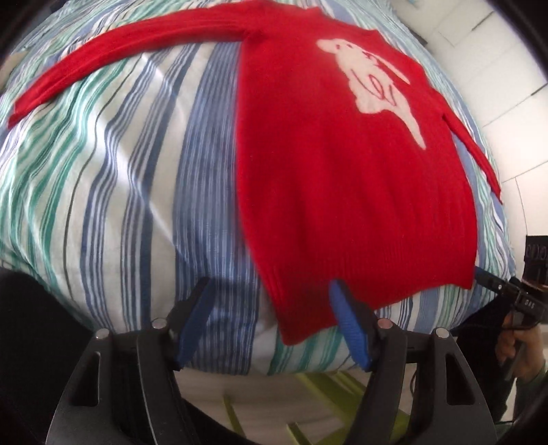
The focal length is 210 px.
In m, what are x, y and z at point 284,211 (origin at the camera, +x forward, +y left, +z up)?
(0.127, -0.008, 0.009)

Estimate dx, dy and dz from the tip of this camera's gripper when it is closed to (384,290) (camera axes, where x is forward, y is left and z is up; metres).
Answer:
(0.006, -0.085, -0.012)

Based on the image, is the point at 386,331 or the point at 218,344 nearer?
the point at 386,331

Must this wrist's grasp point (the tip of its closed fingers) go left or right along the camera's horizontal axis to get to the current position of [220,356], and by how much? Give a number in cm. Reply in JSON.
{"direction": "left", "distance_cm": 3.1}

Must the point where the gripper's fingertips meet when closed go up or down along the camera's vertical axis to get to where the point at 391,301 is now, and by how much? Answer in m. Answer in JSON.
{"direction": "down", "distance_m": 0.024}

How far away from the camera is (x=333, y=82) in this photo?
0.573ft

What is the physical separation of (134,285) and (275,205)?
9.5cm

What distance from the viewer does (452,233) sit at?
0.580 feet

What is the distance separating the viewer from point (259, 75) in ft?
0.499

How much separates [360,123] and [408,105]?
0.453ft

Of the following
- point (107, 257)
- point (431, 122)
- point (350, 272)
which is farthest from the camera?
point (431, 122)

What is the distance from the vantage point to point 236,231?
11.8 centimetres

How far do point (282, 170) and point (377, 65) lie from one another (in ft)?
0.916

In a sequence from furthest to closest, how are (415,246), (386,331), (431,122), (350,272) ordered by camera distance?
(431,122) > (415,246) > (350,272) > (386,331)

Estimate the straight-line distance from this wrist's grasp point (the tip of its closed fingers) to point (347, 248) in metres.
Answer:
0.055

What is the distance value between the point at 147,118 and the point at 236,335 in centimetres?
15.6

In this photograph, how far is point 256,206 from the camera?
0.402ft

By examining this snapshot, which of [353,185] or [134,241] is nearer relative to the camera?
[134,241]

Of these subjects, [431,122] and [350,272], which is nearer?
[350,272]

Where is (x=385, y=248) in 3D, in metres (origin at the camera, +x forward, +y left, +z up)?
(0.143, -0.087, -0.016)

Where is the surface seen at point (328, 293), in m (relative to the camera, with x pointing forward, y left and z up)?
(0.120, -0.035, -0.040)

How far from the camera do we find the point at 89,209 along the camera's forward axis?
9.1cm

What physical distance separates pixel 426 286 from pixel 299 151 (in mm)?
167

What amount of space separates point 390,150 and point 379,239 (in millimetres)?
93

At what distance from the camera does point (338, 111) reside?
0.163 metres

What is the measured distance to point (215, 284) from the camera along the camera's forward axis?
0.109 meters

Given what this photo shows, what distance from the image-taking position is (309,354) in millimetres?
126
